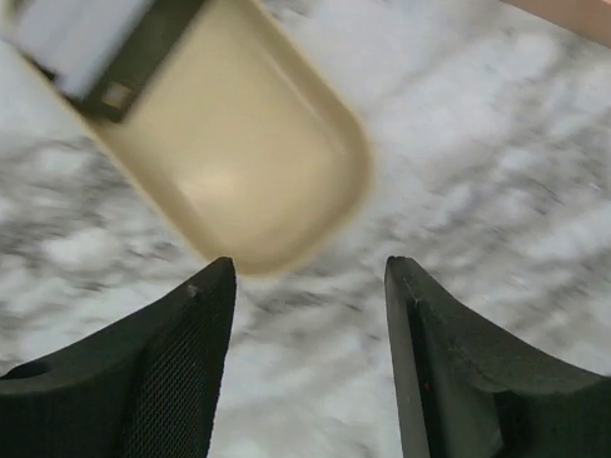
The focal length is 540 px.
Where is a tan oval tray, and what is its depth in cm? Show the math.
Pixel: (237, 144)
Opposite edges: (127, 176), (282, 32)
Span in the image = sqrt((282 - 127)^2 + (176 - 32)^2) = 212 px
Real span: about 10.4 cm
Distance = focal length * real span / span in the image = 540 * 10.4 / 212 = 26.5 cm
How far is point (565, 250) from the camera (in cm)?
31.9
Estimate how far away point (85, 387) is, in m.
0.06
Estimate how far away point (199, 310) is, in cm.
10.6
